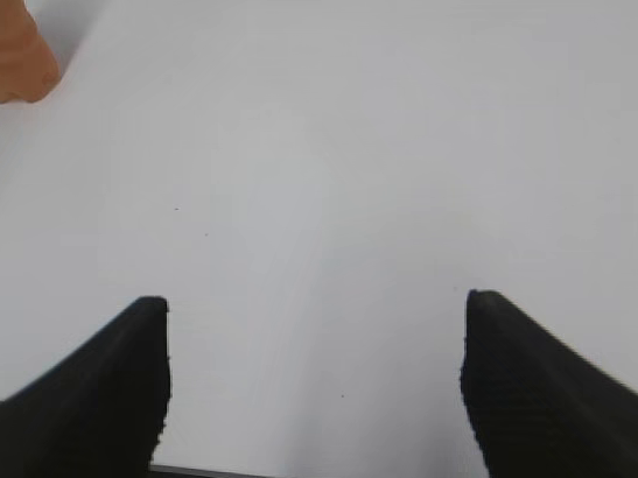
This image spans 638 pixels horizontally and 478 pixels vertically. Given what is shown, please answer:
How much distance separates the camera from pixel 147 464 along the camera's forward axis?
0.109 metres

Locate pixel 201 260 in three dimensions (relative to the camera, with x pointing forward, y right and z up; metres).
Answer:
(0.387, -0.079, -0.014)

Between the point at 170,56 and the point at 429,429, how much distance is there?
375 millimetres

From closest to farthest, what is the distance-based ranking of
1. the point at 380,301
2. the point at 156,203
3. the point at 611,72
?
the point at 380,301, the point at 156,203, the point at 611,72

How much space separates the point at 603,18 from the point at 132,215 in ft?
1.527

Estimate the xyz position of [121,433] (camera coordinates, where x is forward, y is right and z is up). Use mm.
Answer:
(95, -32, -32)

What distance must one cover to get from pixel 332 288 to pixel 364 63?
227 mm

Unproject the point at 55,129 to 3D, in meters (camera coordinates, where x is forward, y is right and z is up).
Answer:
(0.452, -0.207, 0.086)

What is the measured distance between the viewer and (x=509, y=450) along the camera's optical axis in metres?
0.099

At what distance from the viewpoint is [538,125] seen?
1.507 feet

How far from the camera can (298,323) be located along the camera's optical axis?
0.362m

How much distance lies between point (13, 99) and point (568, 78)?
0.462 m

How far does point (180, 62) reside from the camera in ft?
1.639

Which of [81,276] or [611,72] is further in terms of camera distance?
[611,72]

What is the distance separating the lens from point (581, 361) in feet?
0.298

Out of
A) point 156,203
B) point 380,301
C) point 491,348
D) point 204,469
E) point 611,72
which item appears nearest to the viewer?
point 491,348

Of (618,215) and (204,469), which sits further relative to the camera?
(618,215)

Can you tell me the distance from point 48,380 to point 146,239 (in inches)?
12.58

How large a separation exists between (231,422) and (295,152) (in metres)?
0.208

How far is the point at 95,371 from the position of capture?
89 millimetres

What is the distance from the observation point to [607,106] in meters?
0.471

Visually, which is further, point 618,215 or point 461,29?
point 461,29

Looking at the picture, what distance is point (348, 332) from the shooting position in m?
0.358
